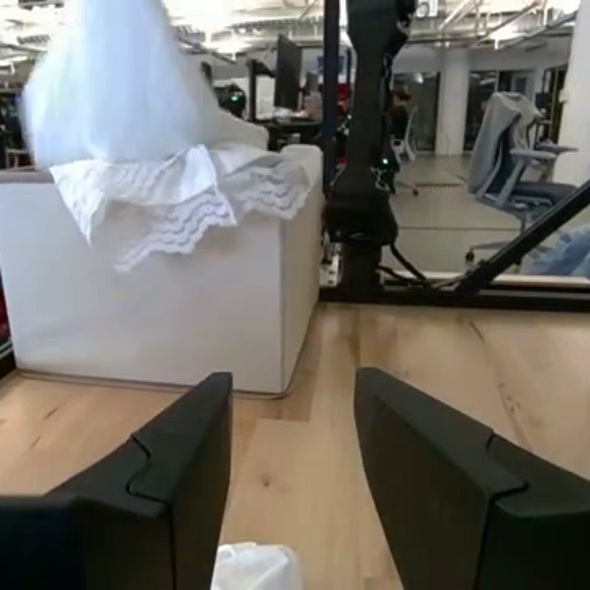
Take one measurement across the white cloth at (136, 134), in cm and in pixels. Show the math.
True size ≈ 22.3 cm
Endpoints: (52, 44), (221, 225)
Size in pixels = √((221 − 52)² + (225 − 44)²) = 248 px
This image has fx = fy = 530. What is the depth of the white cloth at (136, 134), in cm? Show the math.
Distance = focal length × true size / size in pixels = 530 × 22.3 / 248 = 47.7 cm
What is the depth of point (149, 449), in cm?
6.9
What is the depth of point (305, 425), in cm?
46.6
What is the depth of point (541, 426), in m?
0.454
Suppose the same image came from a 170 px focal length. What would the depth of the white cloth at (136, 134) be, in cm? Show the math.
Distance = focal length × true size / size in pixels = 170 × 22.3 / 248 = 15.3 cm
